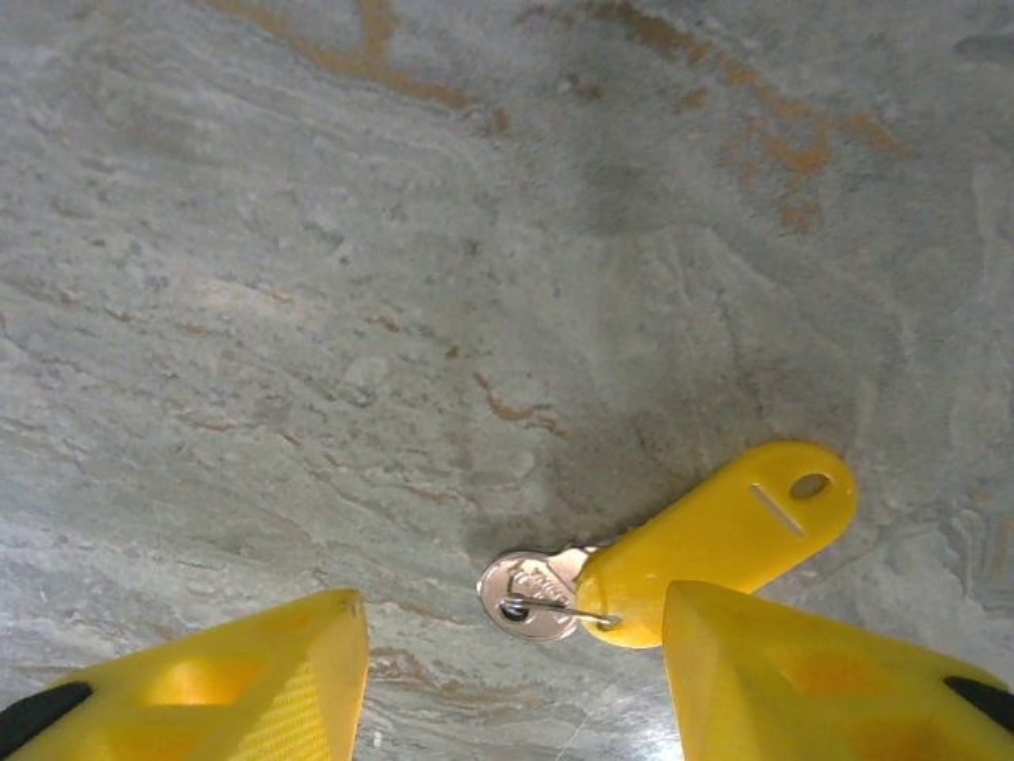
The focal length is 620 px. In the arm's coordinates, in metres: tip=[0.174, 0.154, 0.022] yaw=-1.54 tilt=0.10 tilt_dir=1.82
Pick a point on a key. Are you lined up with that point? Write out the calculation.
Key: at (531, 595)
Spot straight below the gripper: (522, 560)
Offset right in the picture ≈ 0.002 m
Offset up in the picture ≈ -0.008 m
Picture right, in the arm's axes = (cos(yaw), sin(yaw)) = (cos(-1.54), sin(-1.54)) = (0.031, -1.000)
Picture up, in the arm's axes = (-sin(yaw), cos(yaw)) = (1.000, 0.031)
Move = offset right * picture right + offset up * picture up = 0.002 * (0.031, -1.000) + (-0.008) * (1.000, 0.031) = (-0.008, -0.002) m
New position = tip + move = (0.174, 0.154) + (-0.008, -0.002) = (0.166, 0.152) m
Length of the move = sqrt((-0.008)^2 + (-0.002)^2) = 0.008 m
Lined up (within 0.02 m)? 0.008 < 0.02, so yes
